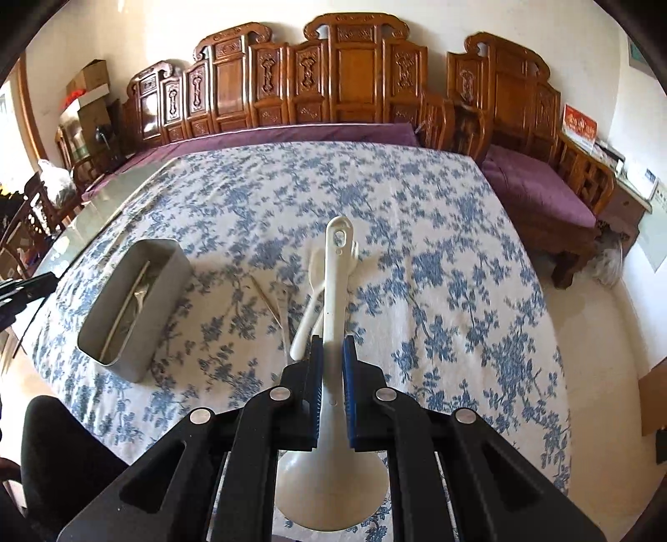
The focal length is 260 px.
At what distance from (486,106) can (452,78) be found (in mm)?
219

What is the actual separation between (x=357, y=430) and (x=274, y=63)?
1.510 metres

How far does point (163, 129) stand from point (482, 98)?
1.925m

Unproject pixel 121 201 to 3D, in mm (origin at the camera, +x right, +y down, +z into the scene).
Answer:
(-652, -247, 564)

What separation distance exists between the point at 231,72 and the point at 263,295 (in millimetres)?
1444

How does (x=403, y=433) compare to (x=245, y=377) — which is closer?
(x=403, y=433)

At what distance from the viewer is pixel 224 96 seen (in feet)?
3.572

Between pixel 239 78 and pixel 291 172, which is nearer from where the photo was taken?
pixel 291 172

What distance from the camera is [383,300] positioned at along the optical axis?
30.7 centimetres

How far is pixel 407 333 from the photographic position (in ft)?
0.906

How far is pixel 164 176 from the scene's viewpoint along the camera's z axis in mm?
600

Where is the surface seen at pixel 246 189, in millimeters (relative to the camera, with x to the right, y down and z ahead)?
(-179, -192, 496)

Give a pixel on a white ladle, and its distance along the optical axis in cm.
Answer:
[333, 416], 10.9 cm

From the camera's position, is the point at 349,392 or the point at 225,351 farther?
the point at 225,351

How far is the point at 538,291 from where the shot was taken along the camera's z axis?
0.298 metres

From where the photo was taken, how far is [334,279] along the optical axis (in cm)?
13.2

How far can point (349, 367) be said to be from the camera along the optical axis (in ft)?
0.319

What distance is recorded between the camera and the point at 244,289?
0.326 meters
